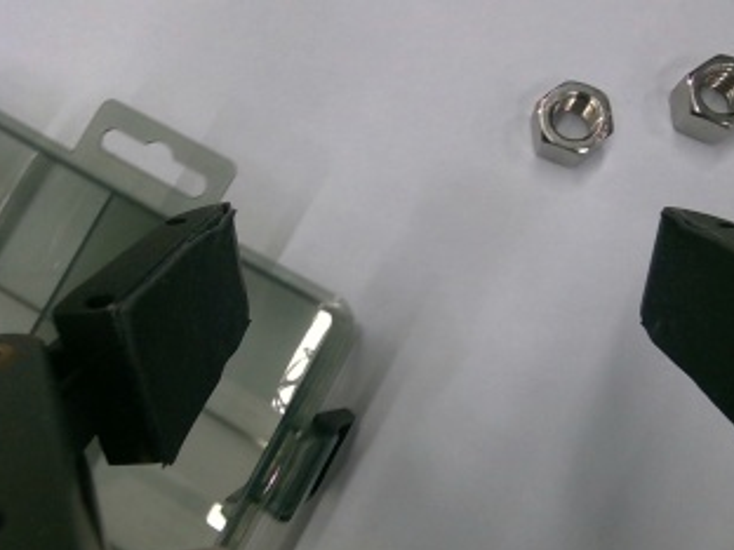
How wide is the small silver nut located at (577, 99) where the fingers would close on it? approximately 2.2 cm
Estimate how far from the lens the small silver nut located at (577, 99) is. approximately 15.0 cm
